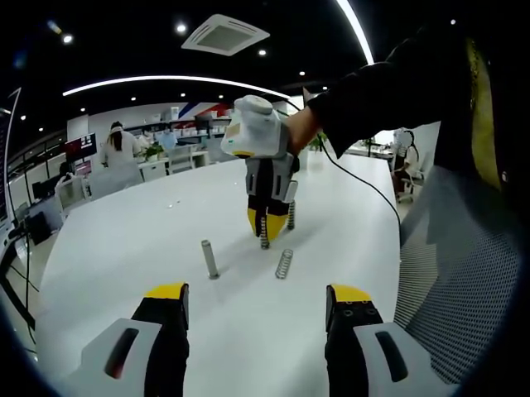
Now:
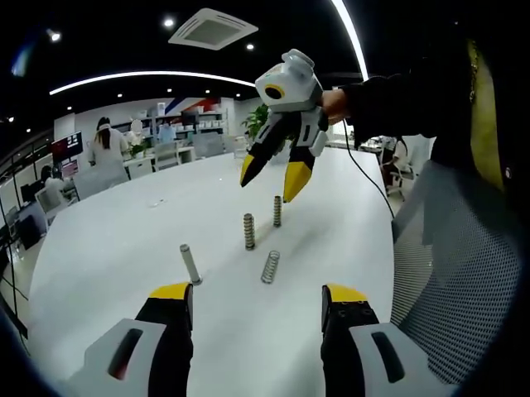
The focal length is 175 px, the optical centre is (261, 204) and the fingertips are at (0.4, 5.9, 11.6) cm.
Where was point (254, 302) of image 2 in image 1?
[267, 297]
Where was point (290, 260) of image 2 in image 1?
[303, 258]
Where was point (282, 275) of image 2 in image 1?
[294, 272]
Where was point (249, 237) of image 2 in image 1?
[264, 237]
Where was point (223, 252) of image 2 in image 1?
[239, 250]
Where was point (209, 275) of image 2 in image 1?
[226, 270]
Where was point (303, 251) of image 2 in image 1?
[315, 250]
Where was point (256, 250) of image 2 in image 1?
[270, 248]
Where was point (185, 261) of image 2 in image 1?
[205, 256]
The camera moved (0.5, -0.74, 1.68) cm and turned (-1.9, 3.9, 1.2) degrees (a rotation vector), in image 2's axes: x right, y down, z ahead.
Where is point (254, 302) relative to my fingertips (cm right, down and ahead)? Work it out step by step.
Same point in image 1: (267, 297)
Lens distortion: too large to triangulate
Depth ≈ 17.6 cm
Right of the camera ≈ -0.8 cm
Down from the camera ≈ 11.0 cm
From the fingertips = (right, down, depth) − fingertips = (-0.8, 11.0, 17.6) − (0.4, 5.9, 11.6) = (-1.2, 5.1, 6.0) cm
Between the fingers? no
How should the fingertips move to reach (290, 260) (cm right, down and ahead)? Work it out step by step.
Same point in image 1: (303, 258)
Lens distortion: too large to triangulate
Depth ≈ 24.0 cm
Right of the camera ≈ 4.1 cm
Down from the camera ≈ 7.9 cm
From the fingertips = (right, down, depth) − fingertips = (4.1, 7.9, 24.0) − (0.4, 5.9, 11.6) = (3.7, 2.0, 12.4) cm
Between the fingers? no
